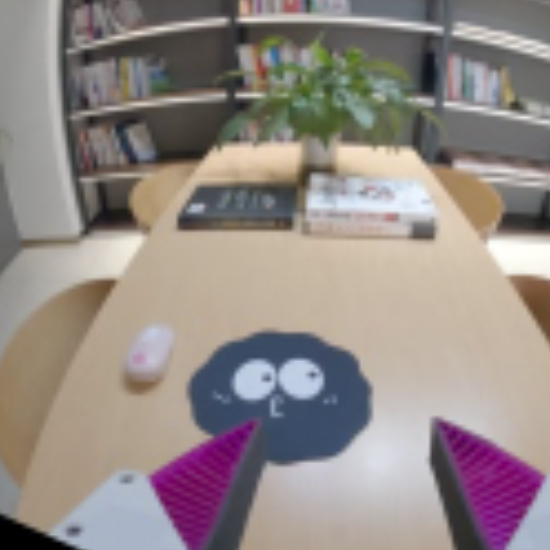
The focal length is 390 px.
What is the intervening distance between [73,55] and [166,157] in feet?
3.262

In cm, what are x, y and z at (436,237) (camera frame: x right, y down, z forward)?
(33.3, -8.0, 75.5)

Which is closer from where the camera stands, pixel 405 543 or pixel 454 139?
pixel 405 543

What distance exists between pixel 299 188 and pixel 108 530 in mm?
944

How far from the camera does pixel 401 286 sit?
2.036 feet

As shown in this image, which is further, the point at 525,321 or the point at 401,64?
the point at 401,64

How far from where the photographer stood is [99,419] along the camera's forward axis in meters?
0.423

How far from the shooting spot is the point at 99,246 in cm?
239.1

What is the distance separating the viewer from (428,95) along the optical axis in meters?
1.950

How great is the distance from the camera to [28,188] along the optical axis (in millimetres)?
2215

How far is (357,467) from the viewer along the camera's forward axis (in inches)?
14.31

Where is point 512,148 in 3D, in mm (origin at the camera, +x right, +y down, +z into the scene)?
(1601, -891, 2213)

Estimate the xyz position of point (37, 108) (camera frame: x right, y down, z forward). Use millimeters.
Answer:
(-1543, -1006, 1901)

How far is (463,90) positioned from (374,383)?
2094 millimetres

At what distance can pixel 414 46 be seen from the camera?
1.900 m

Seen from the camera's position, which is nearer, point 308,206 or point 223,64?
point 308,206

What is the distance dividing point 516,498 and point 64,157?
8.626ft

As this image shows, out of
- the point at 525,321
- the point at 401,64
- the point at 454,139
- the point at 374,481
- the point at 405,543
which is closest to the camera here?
the point at 405,543

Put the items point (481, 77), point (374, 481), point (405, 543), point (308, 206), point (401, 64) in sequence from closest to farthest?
point (405, 543), point (374, 481), point (308, 206), point (481, 77), point (401, 64)

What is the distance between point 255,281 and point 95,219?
238.9 cm

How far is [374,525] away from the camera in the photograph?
0.306m

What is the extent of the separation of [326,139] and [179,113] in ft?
6.041

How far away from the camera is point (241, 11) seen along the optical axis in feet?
5.684
